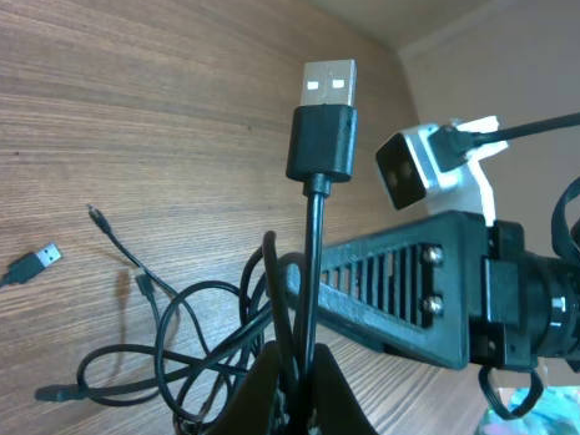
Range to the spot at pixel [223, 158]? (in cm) 42.7 centimetres
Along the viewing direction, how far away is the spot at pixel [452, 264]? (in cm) 17.1 centimetres
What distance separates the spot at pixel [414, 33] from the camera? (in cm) 84.9 centimetres
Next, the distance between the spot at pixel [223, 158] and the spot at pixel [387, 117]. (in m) 0.451 metres
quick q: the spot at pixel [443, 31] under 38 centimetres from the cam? nope
